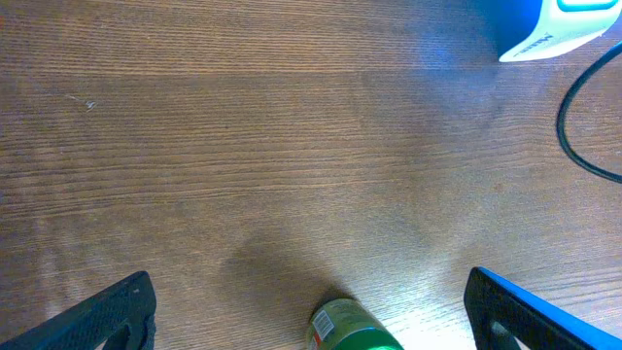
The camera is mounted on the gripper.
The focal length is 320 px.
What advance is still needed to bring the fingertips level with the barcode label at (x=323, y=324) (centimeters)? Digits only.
11.2

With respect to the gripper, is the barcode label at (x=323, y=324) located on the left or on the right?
right

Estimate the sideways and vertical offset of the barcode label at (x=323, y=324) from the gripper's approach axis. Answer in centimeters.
1.1 to the right / 15.6 down

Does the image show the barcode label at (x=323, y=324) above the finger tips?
no

